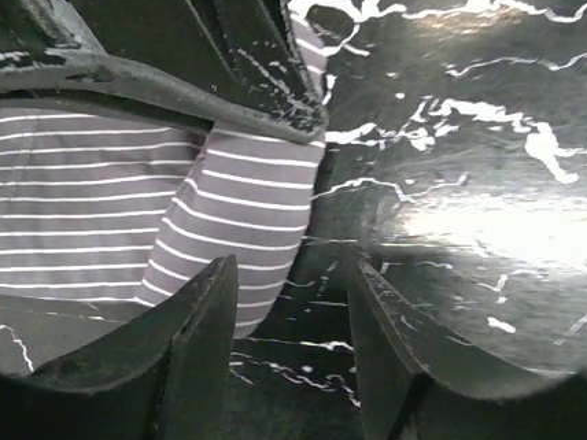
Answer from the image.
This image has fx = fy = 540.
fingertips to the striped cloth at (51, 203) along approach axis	58 mm
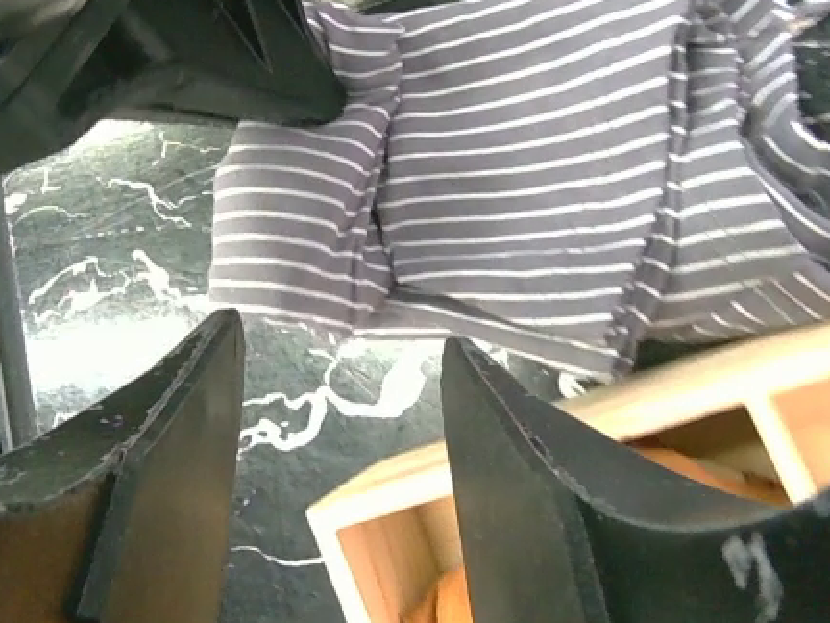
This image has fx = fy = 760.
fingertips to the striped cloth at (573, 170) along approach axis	67 mm
